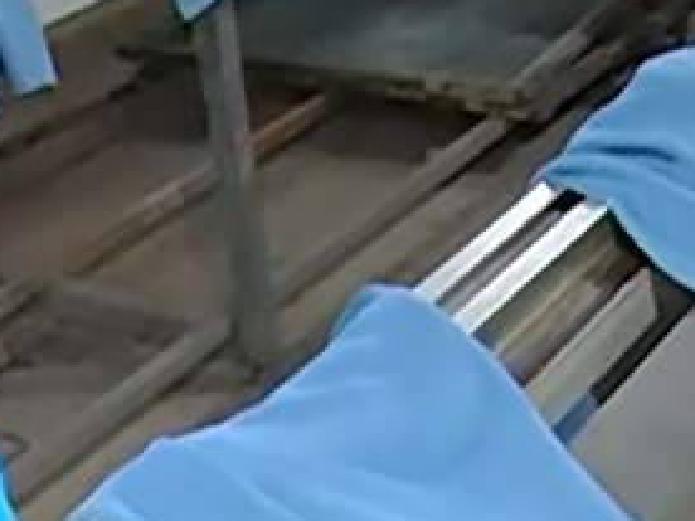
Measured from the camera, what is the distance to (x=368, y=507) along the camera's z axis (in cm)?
70.9

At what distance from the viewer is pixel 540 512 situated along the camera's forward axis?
28.36 inches

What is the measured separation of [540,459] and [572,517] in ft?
0.132

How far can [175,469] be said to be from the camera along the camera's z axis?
697mm

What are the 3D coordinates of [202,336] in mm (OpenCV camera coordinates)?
(-213, 111, 2514)

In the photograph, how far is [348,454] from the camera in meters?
0.745

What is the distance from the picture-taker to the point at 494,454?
0.752m

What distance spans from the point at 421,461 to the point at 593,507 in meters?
0.077

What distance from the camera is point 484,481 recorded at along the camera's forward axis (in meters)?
0.736

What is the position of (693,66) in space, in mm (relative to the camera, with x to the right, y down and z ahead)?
(219, -123, 1085)

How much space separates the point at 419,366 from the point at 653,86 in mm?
373

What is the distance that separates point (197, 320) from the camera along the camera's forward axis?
2.500 metres

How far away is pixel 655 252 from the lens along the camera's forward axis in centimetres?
96.4

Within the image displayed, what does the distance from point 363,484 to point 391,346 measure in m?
0.113

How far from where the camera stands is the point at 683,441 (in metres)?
0.838

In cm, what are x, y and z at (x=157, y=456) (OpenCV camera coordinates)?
(-7.9, 8.1, 70.7)

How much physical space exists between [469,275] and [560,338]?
113 millimetres
